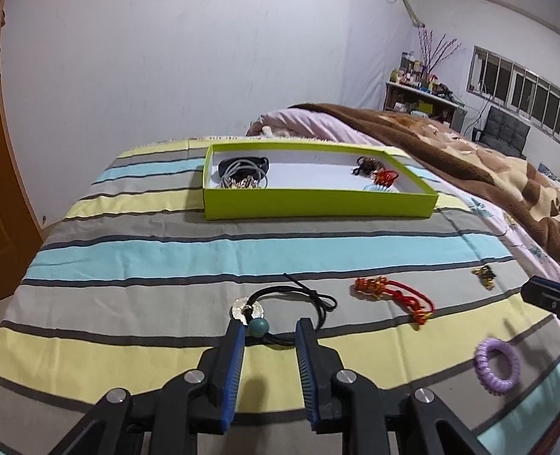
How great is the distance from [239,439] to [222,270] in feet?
0.412

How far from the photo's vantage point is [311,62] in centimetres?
147.9

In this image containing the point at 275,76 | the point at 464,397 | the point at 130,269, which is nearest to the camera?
the point at 464,397

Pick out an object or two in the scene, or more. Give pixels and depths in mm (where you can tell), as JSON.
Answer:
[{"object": "gold-and-black charm", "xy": [485, 275], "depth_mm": 215}, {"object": "black cord bracelet", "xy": [294, 303]}, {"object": "purple coil tie", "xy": [498, 364]}, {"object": "red knotted cord", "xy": [396, 298]}, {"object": "lime-green tray", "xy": [315, 205], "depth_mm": 260}]

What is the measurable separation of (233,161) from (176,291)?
21.5 centimetres

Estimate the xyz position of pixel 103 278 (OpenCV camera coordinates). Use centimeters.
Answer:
(-14.5, 3.8, 17.5)

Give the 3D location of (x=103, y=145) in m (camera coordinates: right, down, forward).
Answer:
(-0.803, -0.409, 0.966)

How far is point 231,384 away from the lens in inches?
2.90

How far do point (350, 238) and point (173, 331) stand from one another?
17.6 cm

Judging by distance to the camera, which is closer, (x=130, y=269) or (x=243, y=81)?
(x=130, y=269)

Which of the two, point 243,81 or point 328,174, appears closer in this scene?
point 328,174

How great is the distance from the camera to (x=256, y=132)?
794 millimetres

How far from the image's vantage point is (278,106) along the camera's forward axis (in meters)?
1.513

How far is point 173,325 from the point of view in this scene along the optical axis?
0.152 m

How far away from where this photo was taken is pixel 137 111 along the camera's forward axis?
39.43 inches

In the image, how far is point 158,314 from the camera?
6.19 inches

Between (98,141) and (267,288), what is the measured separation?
47.32 inches

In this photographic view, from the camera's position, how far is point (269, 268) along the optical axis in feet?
0.671
